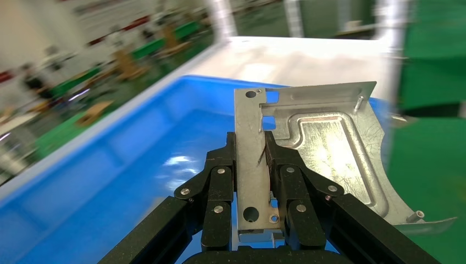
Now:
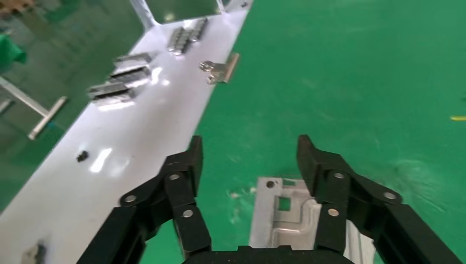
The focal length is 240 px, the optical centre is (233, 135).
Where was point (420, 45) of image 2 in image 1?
out of view
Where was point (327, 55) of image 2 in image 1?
out of view
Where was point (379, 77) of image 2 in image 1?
out of view
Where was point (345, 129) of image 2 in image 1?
out of view
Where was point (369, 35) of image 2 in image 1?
out of view
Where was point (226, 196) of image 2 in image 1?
out of view
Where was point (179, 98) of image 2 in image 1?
hidden
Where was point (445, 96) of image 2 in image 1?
out of view
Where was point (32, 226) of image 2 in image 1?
out of view
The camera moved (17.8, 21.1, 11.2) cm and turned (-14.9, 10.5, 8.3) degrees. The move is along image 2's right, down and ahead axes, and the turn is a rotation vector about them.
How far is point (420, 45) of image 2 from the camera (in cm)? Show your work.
Match in image 1: out of view, so can't triangulate
Depth by eye ≈ 31.4 cm
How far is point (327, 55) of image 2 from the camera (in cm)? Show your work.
Match in image 1: out of view, so can't triangulate
Depth by eye ≈ 35.2 cm
